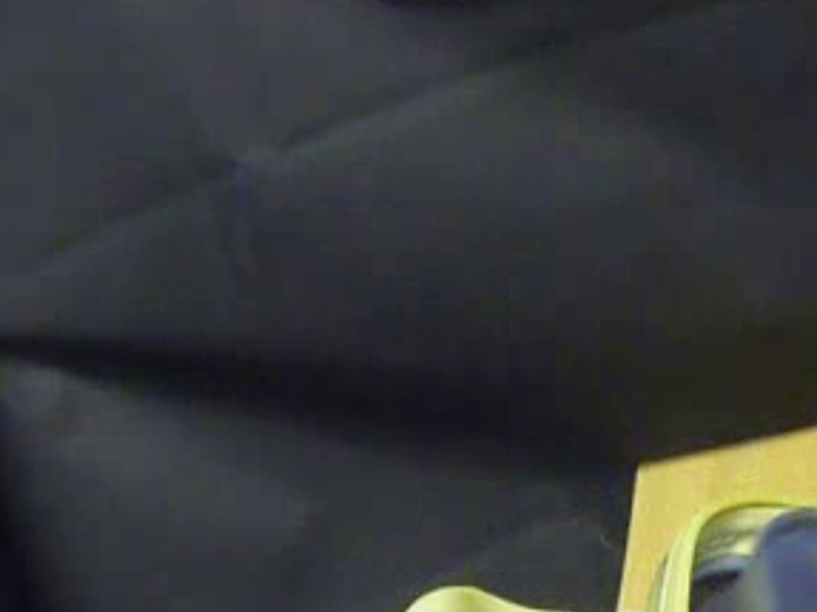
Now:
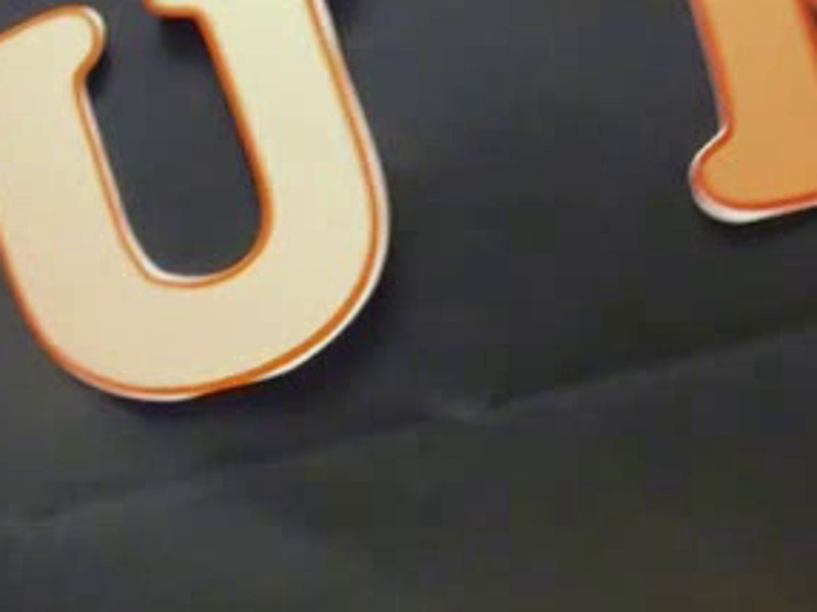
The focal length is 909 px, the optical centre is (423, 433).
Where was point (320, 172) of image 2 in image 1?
out of view
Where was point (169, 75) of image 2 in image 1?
out of view
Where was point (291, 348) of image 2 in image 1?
out of view
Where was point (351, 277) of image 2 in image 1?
out of view
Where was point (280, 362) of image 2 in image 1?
out of view
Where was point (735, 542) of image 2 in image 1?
out of view
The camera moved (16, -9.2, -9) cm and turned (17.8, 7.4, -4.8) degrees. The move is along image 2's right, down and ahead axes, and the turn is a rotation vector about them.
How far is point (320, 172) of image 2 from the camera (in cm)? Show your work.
Match in image 1: out of view, so can't triangulate
Depth ≈ 52.4 cm
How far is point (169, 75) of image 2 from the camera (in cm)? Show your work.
Match in image 1: out of view, so can't triangulate
Depth ≈ 51.9 cm
